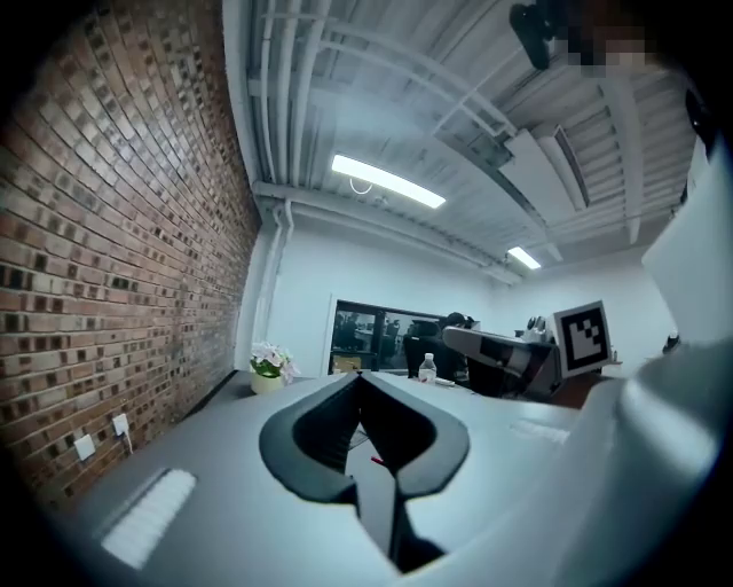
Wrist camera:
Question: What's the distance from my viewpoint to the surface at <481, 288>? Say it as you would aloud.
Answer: three hundred sixty-eight centimetres

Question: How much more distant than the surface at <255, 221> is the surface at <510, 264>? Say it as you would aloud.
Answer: one hundred nine centimetres

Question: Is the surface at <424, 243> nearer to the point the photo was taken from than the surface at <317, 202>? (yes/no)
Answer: no

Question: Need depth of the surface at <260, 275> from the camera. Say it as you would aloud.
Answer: two hundred thirty-four centimetres

